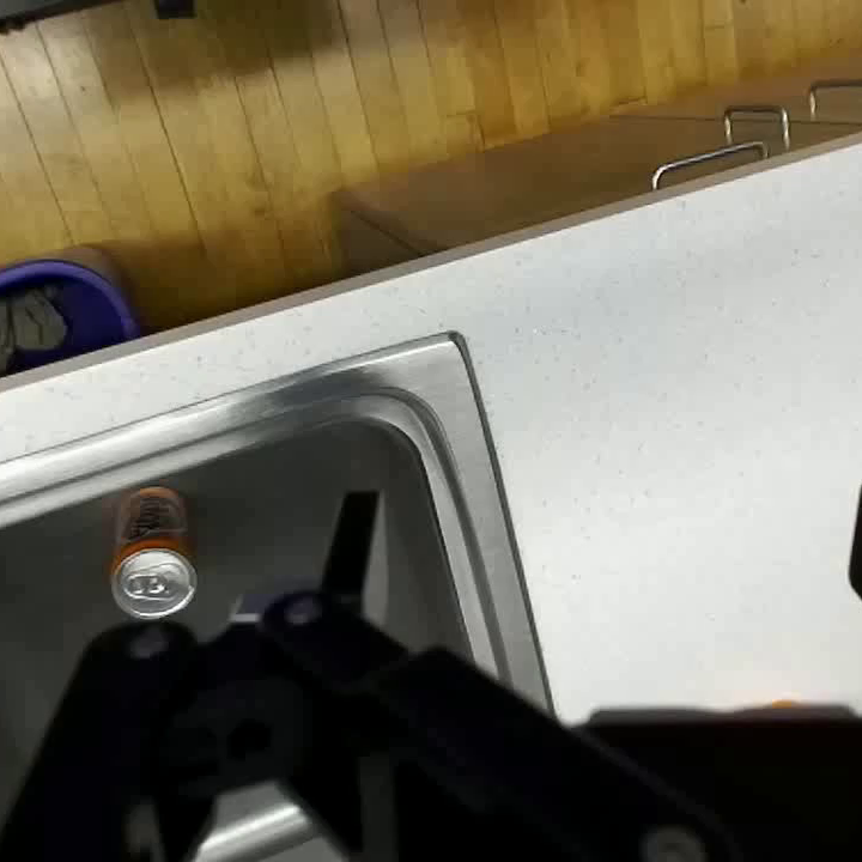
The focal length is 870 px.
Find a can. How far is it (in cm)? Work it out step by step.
Location: (151, 560)
Edge pixels: (115, 552), (190, 552)
Apparent size = 190 - 115 = 75 px
Real size ≈ 4.9 cm
Distance = focal length * real size / apparent size = 870 * 4.9 / 75 = 56.8 cm
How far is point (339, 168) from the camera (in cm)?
135.0
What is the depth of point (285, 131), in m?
1.312
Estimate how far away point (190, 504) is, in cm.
68.3
